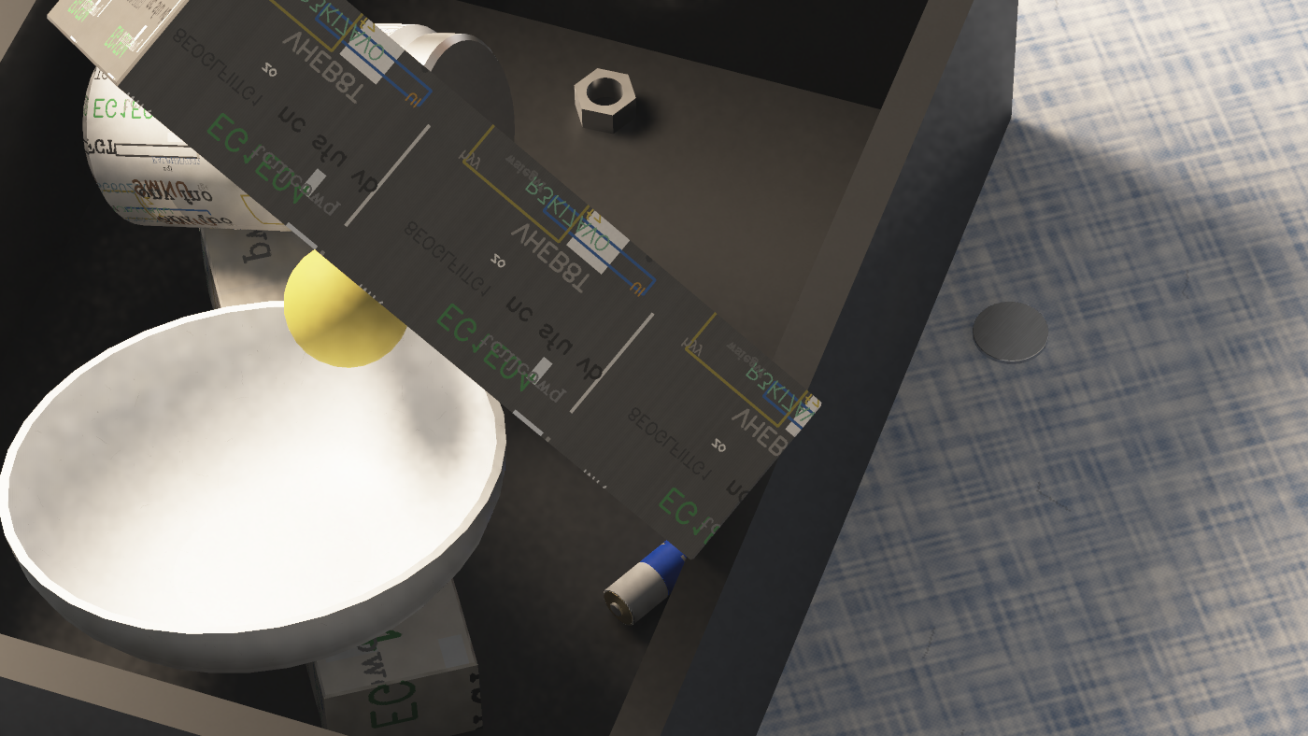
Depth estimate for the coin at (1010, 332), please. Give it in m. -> 1.70
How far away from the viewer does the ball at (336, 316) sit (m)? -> 1.57
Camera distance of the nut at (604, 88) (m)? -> 1.76
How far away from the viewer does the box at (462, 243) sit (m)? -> 1.40
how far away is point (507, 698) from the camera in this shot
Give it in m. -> 1.61
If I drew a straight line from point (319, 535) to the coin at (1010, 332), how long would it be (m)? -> 0.26
